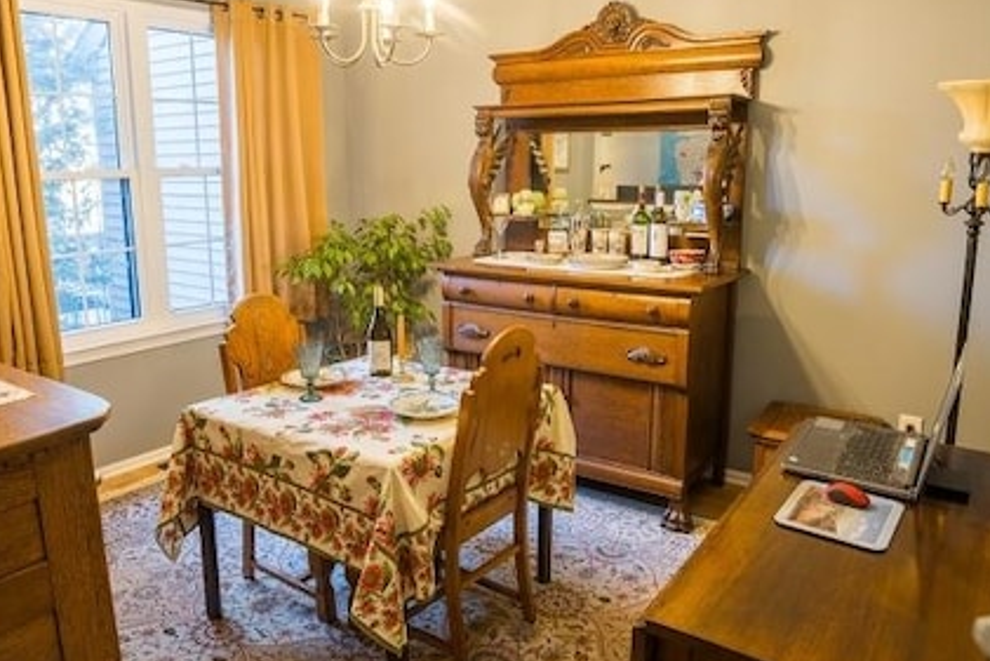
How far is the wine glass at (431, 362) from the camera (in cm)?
239.8
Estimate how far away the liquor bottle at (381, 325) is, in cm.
259.2
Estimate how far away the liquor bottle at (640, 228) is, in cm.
351.0
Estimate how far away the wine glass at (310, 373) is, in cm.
238.1
